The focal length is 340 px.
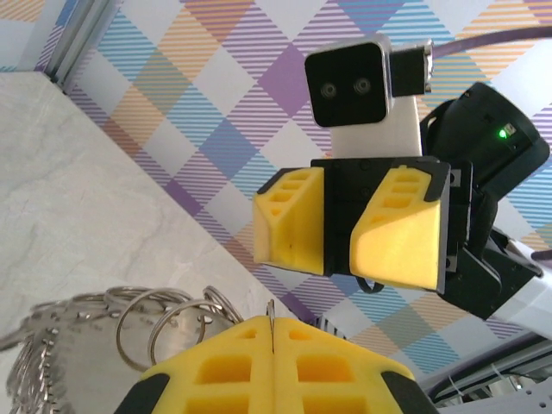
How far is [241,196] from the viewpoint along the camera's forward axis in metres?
0.690

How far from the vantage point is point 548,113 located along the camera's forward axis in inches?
20.52

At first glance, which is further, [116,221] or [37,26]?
[37,26]

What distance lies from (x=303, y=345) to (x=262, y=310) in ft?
1.864

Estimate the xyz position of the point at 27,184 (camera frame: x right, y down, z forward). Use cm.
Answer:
(-32.1, -3.2, 44.0)

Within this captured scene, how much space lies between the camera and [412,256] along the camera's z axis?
119mm

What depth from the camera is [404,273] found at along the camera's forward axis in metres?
0.119

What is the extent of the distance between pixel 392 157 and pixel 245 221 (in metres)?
0.542

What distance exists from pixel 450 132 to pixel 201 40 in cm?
50.1

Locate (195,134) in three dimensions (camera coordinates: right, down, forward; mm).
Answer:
(-148, -144, 660)

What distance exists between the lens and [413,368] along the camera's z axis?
75.8 centimetres

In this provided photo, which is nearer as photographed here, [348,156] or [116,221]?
[348,156]

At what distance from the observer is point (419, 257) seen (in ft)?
0.393

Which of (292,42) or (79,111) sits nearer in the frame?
(292,42)

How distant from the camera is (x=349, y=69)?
0.576 feet

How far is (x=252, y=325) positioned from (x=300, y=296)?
0.685 metres

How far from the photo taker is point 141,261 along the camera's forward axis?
495mm

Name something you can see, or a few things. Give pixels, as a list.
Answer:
- keyring (129, 332)
